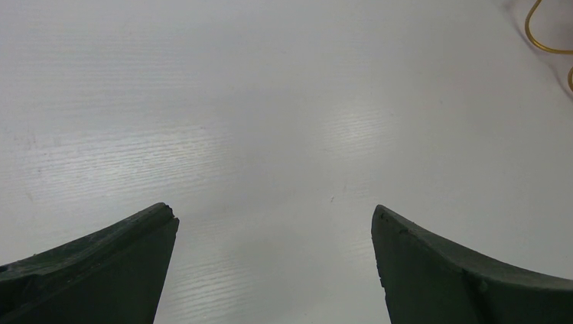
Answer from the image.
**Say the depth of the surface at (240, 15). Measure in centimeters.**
approximately 32.4 centimeters

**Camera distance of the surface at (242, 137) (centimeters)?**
approximately 31.2 centimeters

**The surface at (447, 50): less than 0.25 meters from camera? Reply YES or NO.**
NO

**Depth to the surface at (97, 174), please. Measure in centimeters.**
approximately 26.6 centimeters

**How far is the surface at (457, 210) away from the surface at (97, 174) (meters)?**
approximately 0.386 meters

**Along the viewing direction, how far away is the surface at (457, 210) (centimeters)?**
approximately 39.7 centimeters

